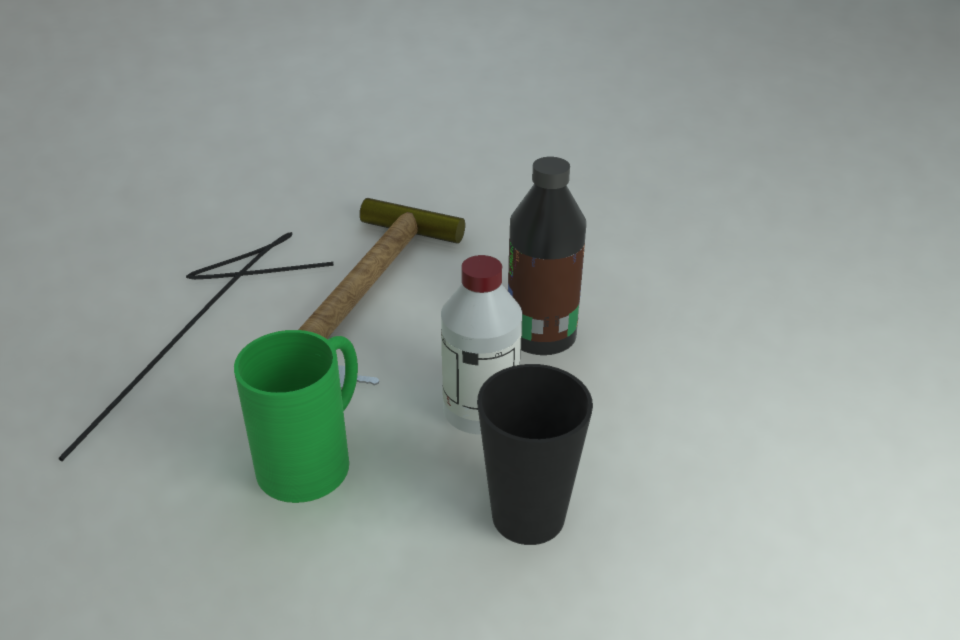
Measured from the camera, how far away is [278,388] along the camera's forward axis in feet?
2.29

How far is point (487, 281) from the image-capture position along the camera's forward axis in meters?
0.67

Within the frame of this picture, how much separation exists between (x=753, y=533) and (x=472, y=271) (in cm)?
27.5

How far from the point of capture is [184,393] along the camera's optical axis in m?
0.78

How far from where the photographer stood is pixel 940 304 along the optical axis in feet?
2.89

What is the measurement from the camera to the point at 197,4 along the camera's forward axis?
152.8 centimetres

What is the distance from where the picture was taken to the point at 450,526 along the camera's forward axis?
0.67 meters

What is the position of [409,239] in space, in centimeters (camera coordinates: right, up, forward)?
(-7.2, 8.2, 94.5)

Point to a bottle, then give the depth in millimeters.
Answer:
[547, 259], 756 millimeters

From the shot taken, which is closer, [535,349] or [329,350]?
[329,350]

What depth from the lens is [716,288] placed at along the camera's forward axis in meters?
0.90

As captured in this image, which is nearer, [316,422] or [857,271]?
[316,422]

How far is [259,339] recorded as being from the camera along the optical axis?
664 millimetres

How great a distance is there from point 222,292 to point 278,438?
0.29 m

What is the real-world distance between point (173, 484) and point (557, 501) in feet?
0.95

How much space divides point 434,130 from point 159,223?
36.2 centimetres

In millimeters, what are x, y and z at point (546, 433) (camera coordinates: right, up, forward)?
(47, -81, 659)
